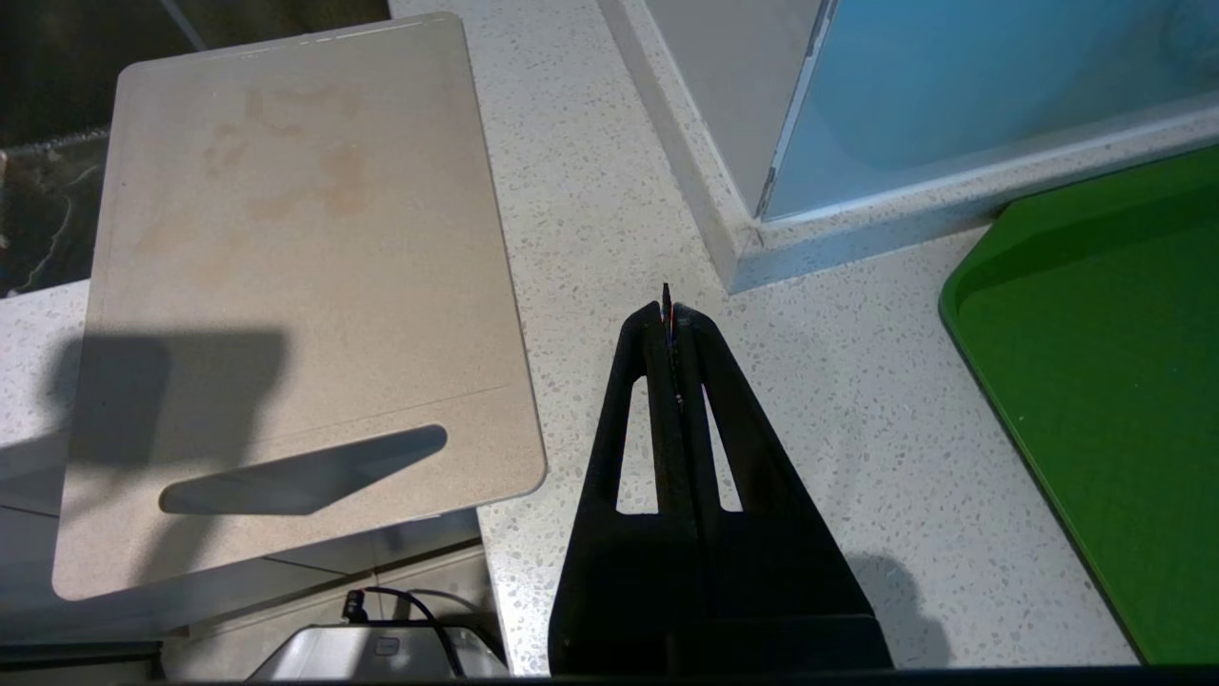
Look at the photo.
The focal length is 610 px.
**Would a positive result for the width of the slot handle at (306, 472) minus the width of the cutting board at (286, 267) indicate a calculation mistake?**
Yes.

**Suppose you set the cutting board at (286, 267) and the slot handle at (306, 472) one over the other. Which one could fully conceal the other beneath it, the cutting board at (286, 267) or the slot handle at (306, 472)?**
The cutting board.

